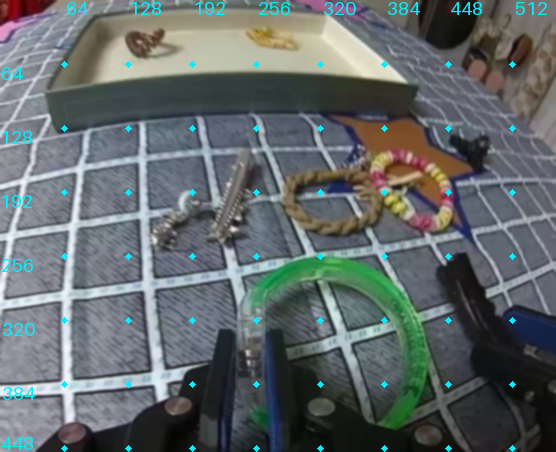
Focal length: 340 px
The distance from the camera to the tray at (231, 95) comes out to 22.6 centimeters.
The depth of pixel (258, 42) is 33.6 centimeters.
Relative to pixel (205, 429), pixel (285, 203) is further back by 11.9 centimeters.
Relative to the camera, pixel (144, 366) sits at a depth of 11.9 centimeters.
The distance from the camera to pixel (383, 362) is 13.7 centimeters.
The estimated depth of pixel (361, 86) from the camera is 24.6 centimeters.
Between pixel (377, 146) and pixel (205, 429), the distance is 22.2 centimeters.
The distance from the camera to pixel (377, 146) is 24.1 centimeters.
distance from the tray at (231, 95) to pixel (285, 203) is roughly 9.6 centimeters
